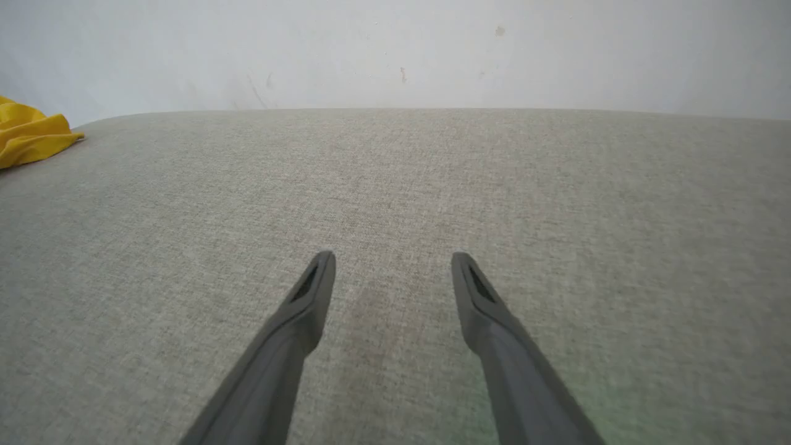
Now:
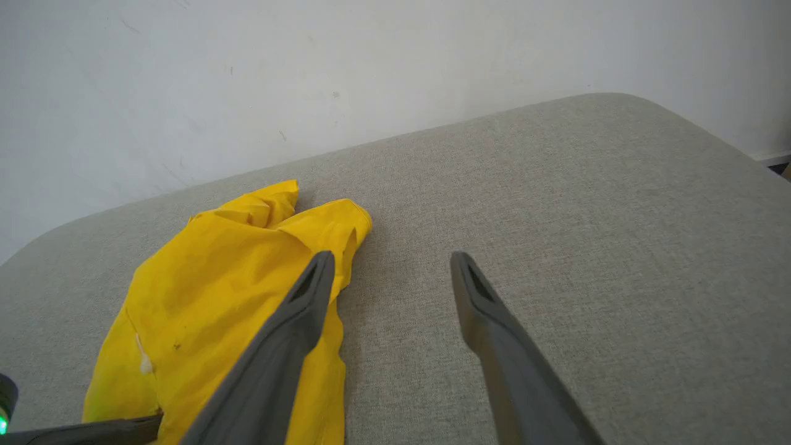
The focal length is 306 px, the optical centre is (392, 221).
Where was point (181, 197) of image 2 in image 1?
[254, 114]
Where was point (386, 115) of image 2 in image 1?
[558, 78]
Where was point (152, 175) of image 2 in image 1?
[233, 86]
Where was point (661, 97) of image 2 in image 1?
out of view
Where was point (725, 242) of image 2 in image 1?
out of view
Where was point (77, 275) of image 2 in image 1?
[82, 178]
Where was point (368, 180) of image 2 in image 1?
[578, 160]
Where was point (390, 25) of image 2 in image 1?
out of view
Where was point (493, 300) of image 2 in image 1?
on the gripper
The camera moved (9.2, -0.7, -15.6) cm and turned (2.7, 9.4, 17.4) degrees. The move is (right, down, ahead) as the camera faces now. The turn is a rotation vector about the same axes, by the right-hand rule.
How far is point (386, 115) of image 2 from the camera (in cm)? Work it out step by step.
Match in image 1: (558, 78)
Lens distortion: small
With the camera's turn undone = (558, 78) rotated by (-2.7, -9.4, -17.4) degrees = (453, 71)
Shift in x = 453 − 386 = 67 px
Pixels from centre = 453 − 392 = 61 px
Depth = (focal length × move right − pixels from centre × move ahead) / shift = (306 × 9.2 − 61 × (-15.6)) / 67 = (2815.2 − (-951.6)) / 67 = 3766.8 / 67 = 56.2 cm
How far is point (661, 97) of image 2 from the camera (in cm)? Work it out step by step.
Match in image 1: out of view, so can't triangulate
Estimated depth ≈ 53.5 cm
